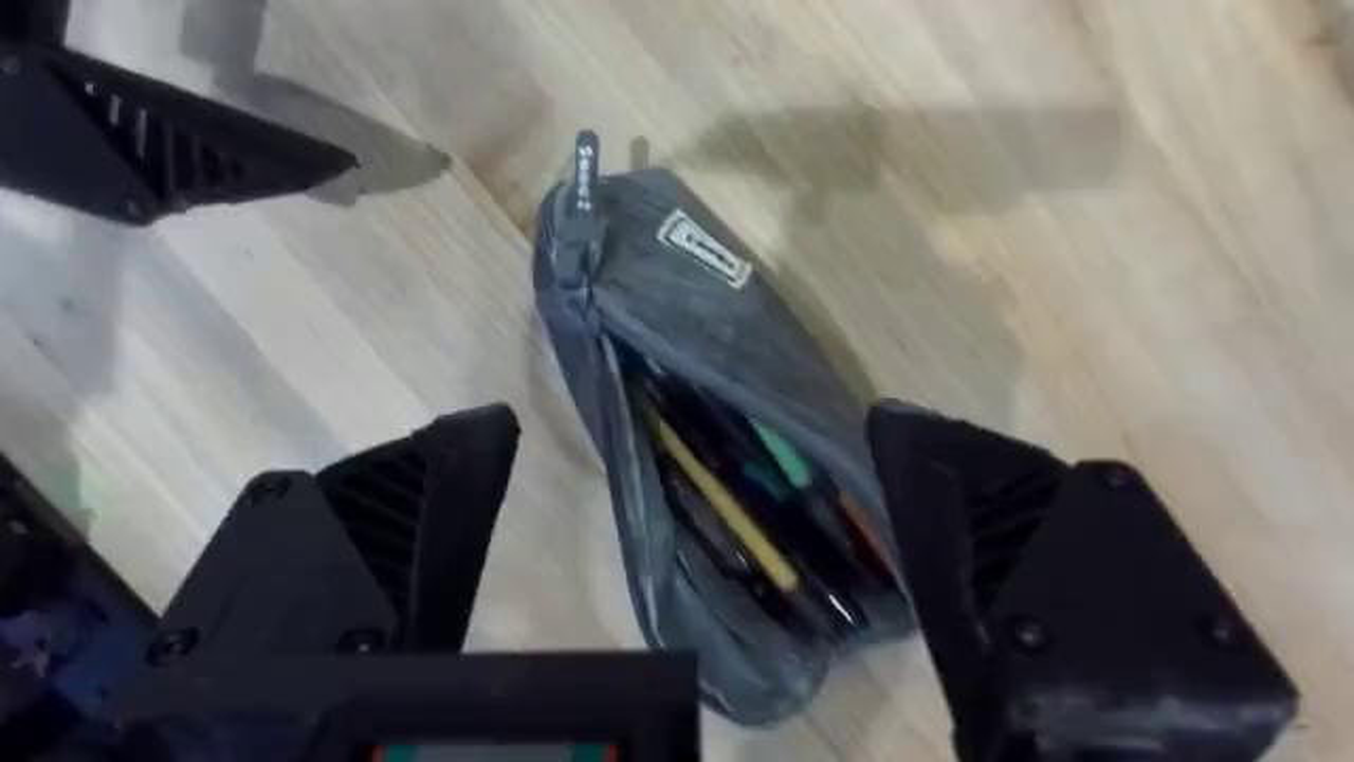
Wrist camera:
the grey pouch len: 228mm
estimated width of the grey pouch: 88mm
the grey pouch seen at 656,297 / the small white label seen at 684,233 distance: 44mm
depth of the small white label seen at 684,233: 291mm
